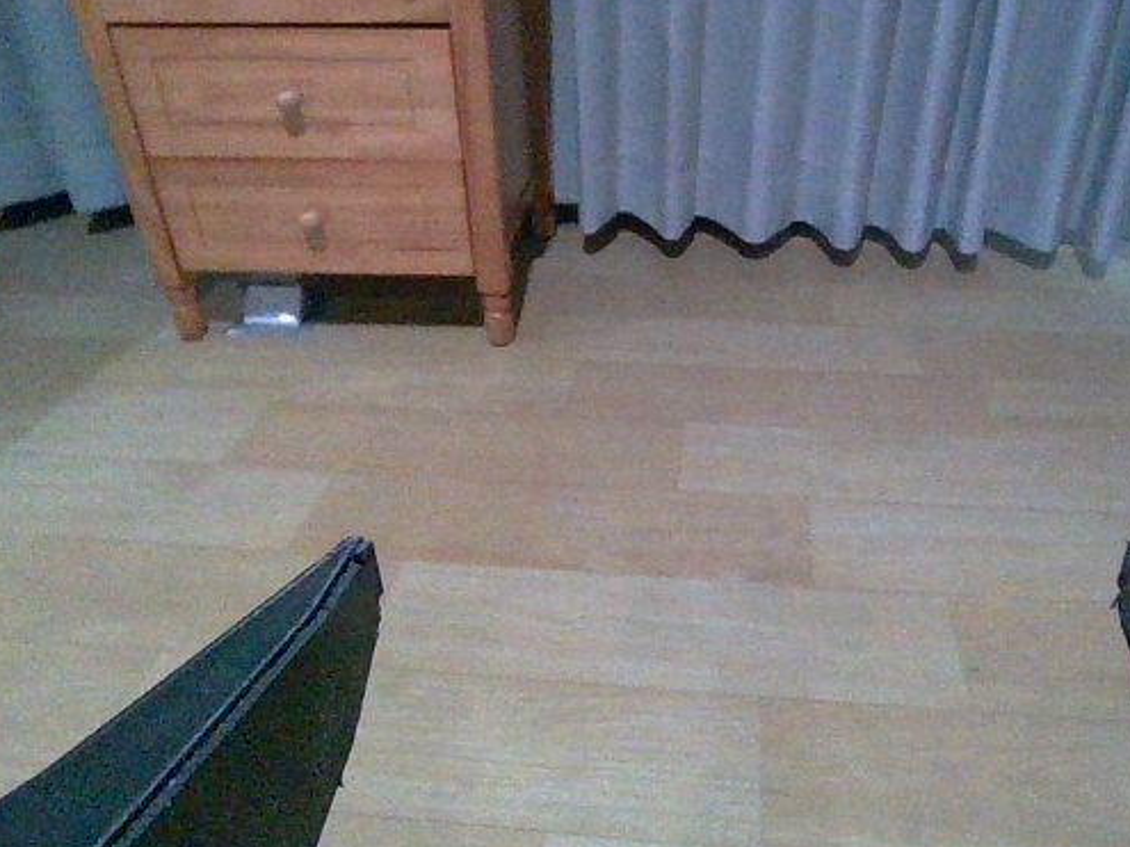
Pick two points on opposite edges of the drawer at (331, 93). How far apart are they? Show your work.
Actual size ≈ 35.3 cm
Edge pixels: (128, 93), (453, 93)
Apparent size = 453 - 128 = 325 px
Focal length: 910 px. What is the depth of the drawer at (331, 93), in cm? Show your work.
Depth = focal length × actual size / apparent size = 910 × 35.3 / 325 = 98.8 cm
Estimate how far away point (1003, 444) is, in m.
1.039
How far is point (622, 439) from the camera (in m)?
1.038
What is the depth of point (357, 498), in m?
0.936
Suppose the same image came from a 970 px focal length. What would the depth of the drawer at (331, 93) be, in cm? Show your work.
Depth = focal length × actual size / apparent size = 970 × 35.3 / 325 = 105.4 cm
